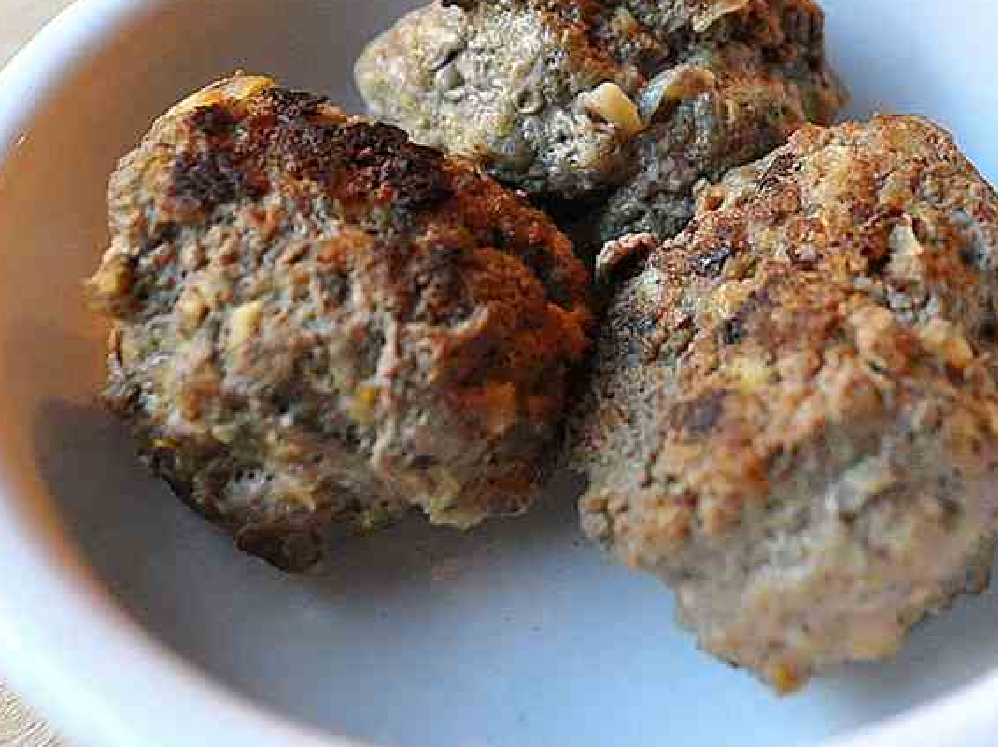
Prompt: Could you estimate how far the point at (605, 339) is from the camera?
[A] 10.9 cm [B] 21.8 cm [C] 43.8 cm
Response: B

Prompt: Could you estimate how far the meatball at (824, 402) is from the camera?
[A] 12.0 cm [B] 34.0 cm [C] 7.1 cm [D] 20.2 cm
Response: D

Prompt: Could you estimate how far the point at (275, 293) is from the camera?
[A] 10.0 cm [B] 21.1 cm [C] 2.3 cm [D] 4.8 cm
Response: B

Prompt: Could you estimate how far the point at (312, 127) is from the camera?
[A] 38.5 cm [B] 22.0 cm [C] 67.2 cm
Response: B

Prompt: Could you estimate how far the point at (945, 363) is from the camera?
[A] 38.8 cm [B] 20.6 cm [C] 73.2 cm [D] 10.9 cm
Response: B

